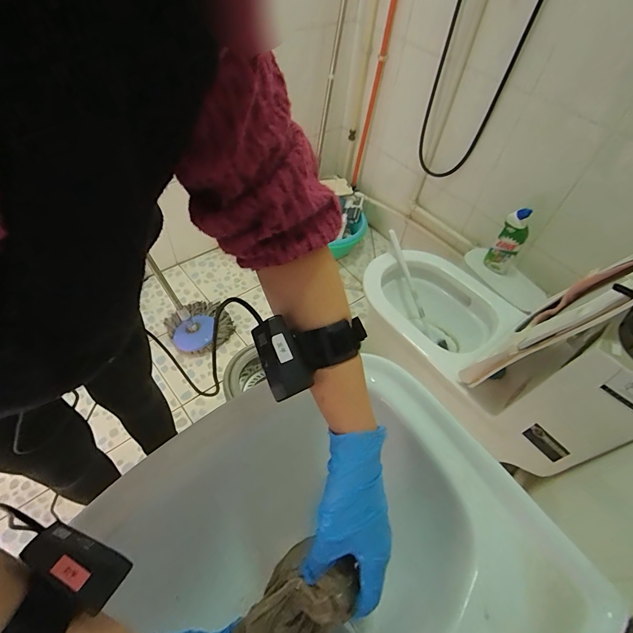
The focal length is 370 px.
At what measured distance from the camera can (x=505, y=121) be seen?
3.803ft

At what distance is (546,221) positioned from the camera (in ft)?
3.98

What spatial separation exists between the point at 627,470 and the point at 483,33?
1143 millimetres

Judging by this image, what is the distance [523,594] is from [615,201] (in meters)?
1.16

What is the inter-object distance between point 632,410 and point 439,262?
0.67 m

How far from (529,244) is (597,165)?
281 millimetres

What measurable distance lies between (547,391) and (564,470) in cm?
16.9

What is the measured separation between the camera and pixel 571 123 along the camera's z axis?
109.0cm

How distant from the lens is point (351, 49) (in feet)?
4.52

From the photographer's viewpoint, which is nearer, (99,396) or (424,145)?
(99,396)

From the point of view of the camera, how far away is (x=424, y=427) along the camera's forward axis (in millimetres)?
434

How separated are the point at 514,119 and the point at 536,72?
0.13 metres

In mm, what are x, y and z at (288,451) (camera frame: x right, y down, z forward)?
(-38, 186, 509)

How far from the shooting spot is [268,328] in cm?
31.9

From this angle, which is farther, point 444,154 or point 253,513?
point 444,154

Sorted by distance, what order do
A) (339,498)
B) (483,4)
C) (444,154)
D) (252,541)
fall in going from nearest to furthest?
(339,498) → (252,541) → (483,4) → (444,154)

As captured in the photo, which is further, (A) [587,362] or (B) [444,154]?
(B) [444,154]

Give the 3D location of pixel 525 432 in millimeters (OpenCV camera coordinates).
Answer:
(450, 249, 798)

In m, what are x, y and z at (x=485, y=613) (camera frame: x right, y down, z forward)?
(0.151, 0.265, 0.331)

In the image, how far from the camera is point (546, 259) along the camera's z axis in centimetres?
122.9

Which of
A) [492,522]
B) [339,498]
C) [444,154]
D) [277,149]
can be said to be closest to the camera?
[277,149]

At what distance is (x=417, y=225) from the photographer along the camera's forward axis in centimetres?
153.8

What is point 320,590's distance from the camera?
324mm
